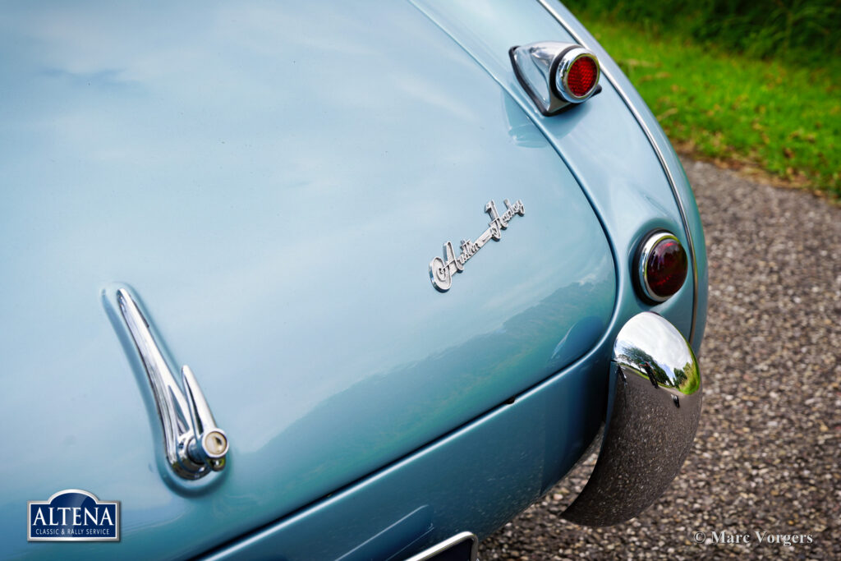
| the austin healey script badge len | 0.12m |
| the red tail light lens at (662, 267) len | 0.08m |
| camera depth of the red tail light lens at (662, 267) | 1.36m |
